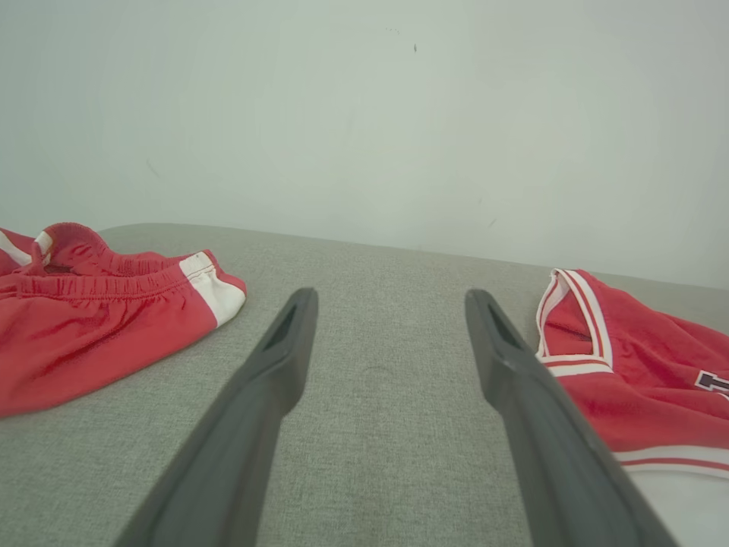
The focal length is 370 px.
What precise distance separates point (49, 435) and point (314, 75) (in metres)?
0.543

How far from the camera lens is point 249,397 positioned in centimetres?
7.3

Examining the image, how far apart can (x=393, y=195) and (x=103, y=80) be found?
480 mm

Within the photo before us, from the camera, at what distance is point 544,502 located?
5.7 cm

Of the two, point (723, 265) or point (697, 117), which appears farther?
point (723, 265)

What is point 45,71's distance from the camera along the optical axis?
0.560 m

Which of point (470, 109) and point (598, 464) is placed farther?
point (470, 109)

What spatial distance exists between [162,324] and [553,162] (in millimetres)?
619

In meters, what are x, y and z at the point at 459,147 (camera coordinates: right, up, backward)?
(0.155, 0.207, -0.603)

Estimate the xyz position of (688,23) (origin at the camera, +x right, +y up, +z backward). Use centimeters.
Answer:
(48.8, 37.8, -52.2)

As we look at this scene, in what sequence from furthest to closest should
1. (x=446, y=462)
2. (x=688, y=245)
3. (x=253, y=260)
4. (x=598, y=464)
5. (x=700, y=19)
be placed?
1. (x=688, y=245)
2. (x=700, y=19)
3. (x=253, y=260)
4. (x=446, y=462)
5. (x=598, y=464)

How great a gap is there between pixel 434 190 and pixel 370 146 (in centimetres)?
13.0

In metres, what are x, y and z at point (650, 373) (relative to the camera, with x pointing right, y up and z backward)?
(0.226, -0.079, -0.272)

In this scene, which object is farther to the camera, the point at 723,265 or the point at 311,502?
the point at 723,265

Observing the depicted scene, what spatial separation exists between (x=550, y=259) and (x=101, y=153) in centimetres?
80.4

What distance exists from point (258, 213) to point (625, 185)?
643 millimetres

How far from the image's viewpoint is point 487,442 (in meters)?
0.223

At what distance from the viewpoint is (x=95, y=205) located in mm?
646

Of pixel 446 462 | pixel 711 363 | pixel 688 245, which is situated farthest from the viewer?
pixel 688 245

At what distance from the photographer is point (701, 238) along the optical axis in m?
0.656

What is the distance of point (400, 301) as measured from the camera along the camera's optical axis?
352 mm

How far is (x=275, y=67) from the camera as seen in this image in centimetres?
56.1

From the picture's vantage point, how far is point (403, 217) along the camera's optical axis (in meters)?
0.653
